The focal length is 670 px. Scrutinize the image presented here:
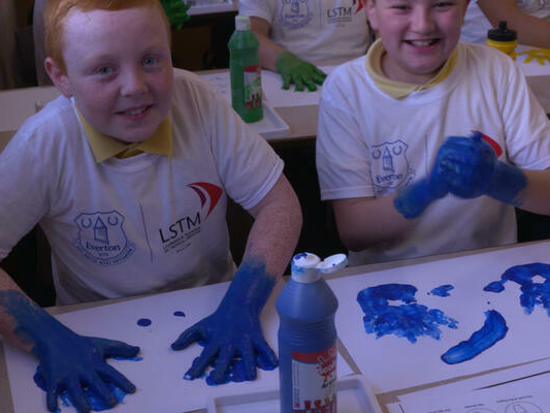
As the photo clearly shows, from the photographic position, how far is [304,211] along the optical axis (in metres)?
2.15

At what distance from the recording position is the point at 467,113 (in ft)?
4.71

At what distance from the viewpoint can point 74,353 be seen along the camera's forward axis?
1016 millimetres

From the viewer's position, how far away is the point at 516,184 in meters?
1.25

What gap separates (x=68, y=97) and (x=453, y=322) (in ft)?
2.52

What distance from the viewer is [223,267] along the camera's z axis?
1.44 meters

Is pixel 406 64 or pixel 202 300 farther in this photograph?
pixel 406 64

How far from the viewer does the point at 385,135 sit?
57.1 inches

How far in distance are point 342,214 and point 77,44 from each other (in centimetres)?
64

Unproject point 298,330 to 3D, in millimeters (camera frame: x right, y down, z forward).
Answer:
(27, 143, 773)

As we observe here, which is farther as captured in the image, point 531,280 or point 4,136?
point 4,136

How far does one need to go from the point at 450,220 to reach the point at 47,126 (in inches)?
33.3

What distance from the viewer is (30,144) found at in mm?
1165

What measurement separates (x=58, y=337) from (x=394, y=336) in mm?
527

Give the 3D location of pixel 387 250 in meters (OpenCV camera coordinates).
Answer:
(0.25, 0.10, 1.47)

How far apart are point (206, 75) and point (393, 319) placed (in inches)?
53.4

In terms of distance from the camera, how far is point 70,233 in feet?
4.12

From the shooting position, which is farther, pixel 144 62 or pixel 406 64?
pixel 406 64

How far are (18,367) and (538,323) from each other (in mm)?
826

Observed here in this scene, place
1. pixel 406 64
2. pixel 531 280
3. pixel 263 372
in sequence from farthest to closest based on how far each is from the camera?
pixel 406 64
pixel 531 280
pixel 263 372

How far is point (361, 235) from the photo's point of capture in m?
1.41

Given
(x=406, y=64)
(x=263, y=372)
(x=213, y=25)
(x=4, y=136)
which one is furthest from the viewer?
(x=213, y=25)

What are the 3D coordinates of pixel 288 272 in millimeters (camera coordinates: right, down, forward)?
(38, 188, 1920)
